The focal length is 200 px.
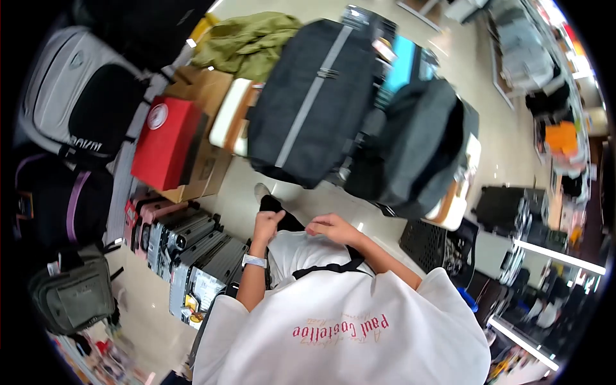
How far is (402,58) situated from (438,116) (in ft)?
1.62

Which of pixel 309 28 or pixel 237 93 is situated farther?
pixel 237 93

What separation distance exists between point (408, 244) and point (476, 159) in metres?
0.78

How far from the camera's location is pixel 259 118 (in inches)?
15.93

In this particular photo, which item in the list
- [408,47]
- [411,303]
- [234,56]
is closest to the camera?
[411,303]

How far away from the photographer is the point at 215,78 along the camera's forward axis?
2.393ft

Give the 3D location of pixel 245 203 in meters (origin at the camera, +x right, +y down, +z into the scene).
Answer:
(-0.468, 0.110, 1.287)

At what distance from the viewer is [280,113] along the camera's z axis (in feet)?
1.35

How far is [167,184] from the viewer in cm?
55.4

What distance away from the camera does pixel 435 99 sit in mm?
448

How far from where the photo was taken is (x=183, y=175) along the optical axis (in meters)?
0.68

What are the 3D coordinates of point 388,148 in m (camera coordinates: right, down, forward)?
(0.186, -0.097, 0.467)

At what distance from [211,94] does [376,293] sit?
0.94m

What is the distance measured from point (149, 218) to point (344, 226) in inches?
36.99

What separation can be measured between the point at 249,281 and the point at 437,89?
738 millimetres

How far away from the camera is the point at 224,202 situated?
125.0 cm

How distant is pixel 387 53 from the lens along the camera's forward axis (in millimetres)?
660

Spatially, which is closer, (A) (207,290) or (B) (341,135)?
(B) (341,135)

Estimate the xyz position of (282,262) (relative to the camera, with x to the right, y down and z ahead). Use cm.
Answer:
(-7.9, 18.3, 45.9)

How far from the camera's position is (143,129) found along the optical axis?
19.25 inches

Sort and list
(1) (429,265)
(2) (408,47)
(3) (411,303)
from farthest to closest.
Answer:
(1) (429,265) > (2) (408,47) > (3) (411,303)

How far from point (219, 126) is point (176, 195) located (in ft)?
1.20

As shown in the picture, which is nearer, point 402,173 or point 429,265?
point 402,173
